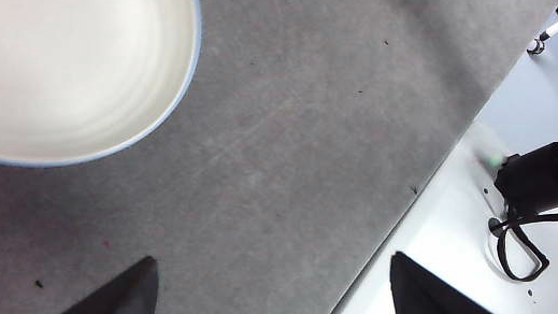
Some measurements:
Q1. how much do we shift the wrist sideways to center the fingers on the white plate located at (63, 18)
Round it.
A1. I'd say 12 cm left.

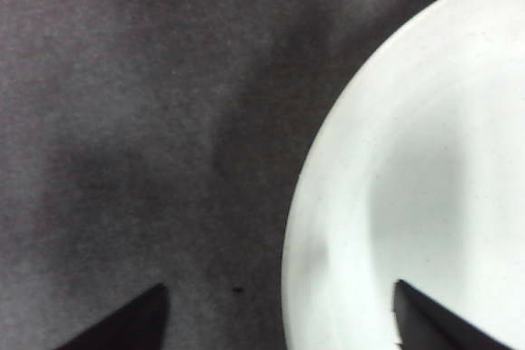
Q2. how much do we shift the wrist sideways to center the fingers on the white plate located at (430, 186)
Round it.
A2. I'd say 5 cm right.

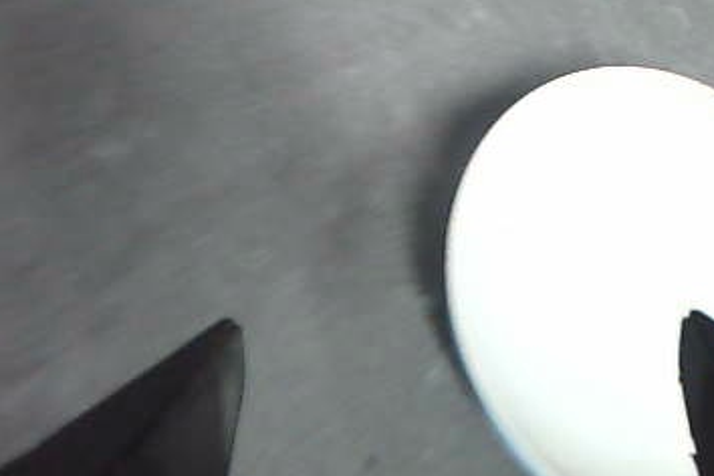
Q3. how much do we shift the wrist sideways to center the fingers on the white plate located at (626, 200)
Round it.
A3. I'd say 8 cm right.

